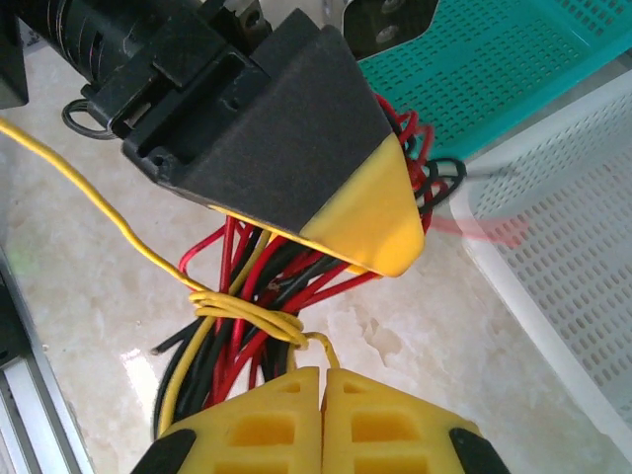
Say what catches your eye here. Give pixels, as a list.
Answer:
- cables [243, 316]

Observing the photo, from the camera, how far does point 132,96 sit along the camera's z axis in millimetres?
106

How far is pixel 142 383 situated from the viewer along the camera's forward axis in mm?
360

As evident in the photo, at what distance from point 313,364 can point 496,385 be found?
0.554ft

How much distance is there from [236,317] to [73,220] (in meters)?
0.376

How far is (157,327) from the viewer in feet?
1.232

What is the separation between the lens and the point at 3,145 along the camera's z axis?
1.441 feet

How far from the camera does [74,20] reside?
5.44 inches

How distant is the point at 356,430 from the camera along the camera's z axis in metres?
0.069

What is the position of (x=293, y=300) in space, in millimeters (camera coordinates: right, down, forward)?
(-7, 19, 125)

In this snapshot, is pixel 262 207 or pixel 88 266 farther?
pixel 88 266

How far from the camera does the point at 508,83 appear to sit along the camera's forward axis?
44.2 cm

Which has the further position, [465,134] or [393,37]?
[465,134]

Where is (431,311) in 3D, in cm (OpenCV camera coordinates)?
(11.1, 6.8, 37.5)

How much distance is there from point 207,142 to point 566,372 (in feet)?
0.905

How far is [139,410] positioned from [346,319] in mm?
208

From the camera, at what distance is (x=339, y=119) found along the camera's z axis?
9.5 centimetres

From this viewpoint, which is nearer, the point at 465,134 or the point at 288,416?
the point at 288,416
